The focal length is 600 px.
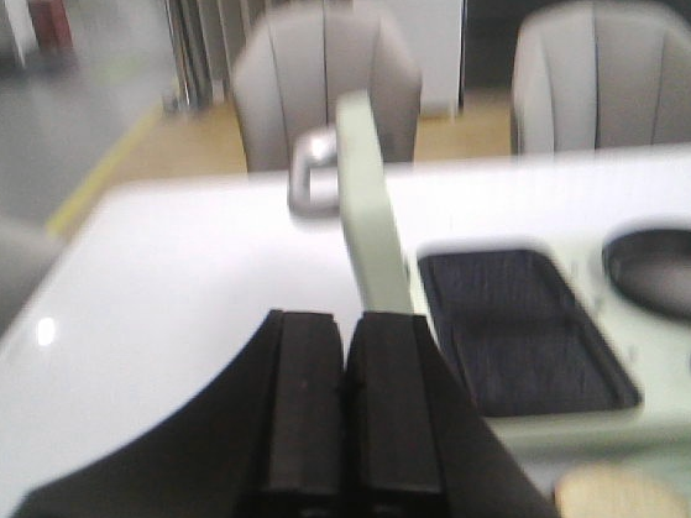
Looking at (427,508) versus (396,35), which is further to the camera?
(396,35)

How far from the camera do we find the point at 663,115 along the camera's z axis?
1395mm

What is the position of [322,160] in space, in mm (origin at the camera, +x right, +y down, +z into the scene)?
(-20, -83, 501)

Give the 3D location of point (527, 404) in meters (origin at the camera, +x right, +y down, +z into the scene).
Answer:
(0.135, 0.107, 0.459)

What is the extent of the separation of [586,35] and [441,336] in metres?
1.150

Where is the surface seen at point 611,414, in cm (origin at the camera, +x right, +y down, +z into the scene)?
(19.0, 11.1, 44.4)

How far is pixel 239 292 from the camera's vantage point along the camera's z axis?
0.708m

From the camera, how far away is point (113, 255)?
792mm

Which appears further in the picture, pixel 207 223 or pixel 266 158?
pixel 266 158

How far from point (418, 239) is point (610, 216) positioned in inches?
10.18

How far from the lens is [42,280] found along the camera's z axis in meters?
0.777

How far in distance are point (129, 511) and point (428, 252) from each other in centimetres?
60.3

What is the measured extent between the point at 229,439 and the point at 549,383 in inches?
17.45

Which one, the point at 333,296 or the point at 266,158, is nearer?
the point at 333,296

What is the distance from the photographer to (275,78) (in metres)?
1.556

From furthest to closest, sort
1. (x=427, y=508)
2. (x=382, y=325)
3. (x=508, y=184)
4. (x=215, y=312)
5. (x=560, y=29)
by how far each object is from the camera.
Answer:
(x=560, y=29), (x=508, y=184), (x=215, y=312), (x=382, y=325), (x=427, y=508)

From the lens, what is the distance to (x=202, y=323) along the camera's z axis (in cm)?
66.4

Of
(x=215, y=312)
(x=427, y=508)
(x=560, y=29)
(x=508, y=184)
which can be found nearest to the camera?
(x=427, y=508)

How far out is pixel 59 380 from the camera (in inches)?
23.69

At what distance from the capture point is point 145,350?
632mm

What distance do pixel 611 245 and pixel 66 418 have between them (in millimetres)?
538

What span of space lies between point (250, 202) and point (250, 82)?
2.282ft

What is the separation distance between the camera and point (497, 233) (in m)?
0.783
